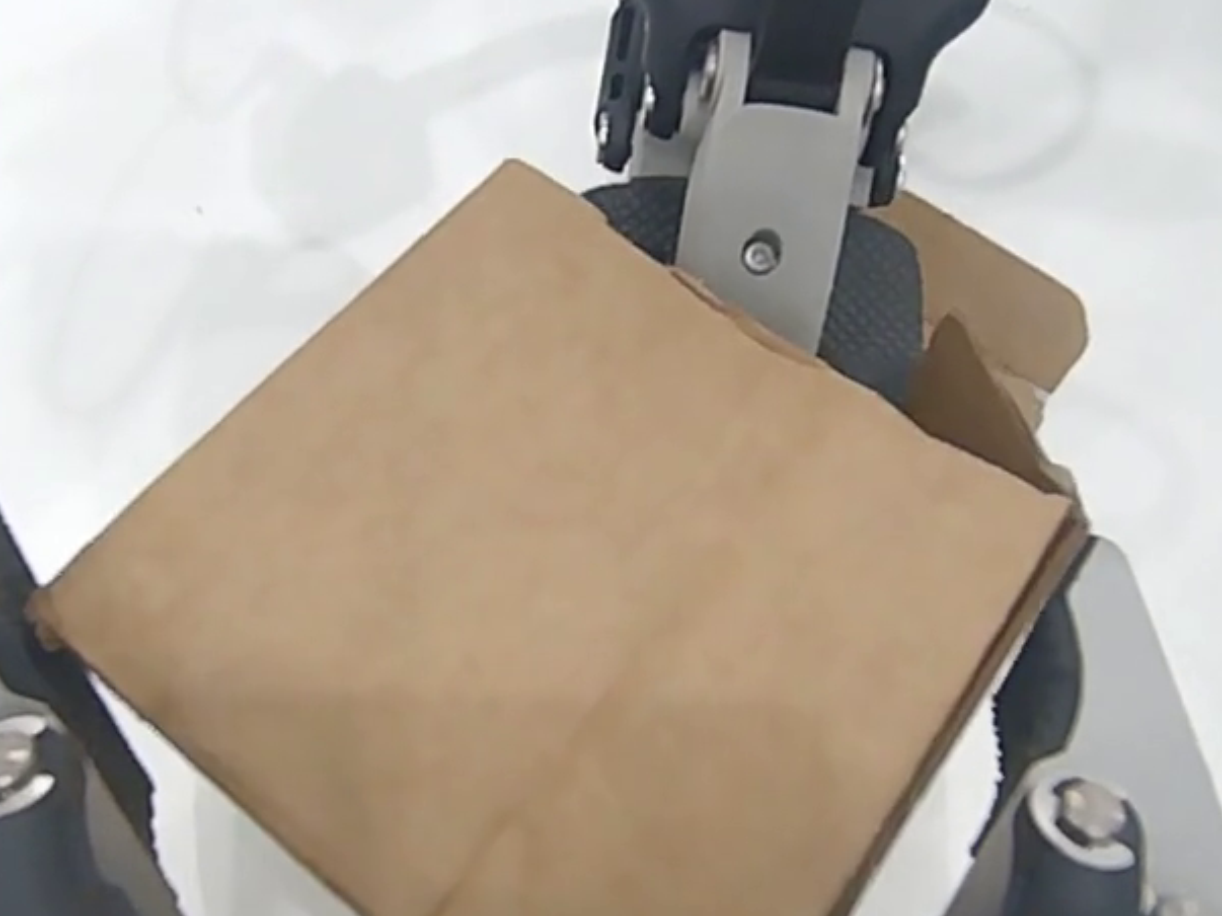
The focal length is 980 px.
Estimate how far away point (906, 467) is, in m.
0.107
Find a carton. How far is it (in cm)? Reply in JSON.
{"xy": [538, 712], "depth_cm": 9.4}
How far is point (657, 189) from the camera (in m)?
0.151
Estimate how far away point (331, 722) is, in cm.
9.3
